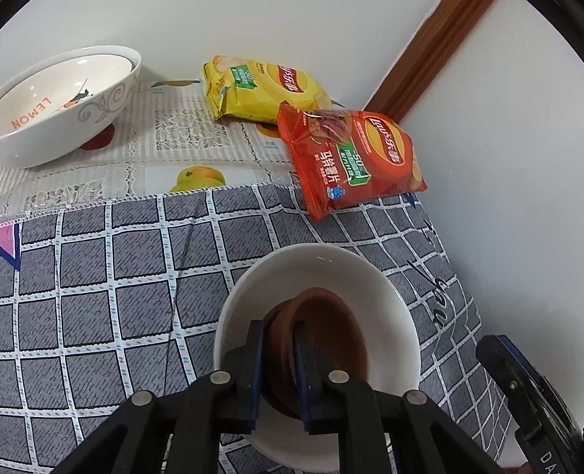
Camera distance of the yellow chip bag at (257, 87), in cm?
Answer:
24.5 centimeters
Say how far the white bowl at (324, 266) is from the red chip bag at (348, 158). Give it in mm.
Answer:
123 millimeters
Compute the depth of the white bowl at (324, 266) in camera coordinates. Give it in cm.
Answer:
14.9 centimeters
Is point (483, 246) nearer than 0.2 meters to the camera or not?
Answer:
no
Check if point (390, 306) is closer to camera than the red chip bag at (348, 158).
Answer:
yes
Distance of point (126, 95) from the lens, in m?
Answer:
0.168 meters
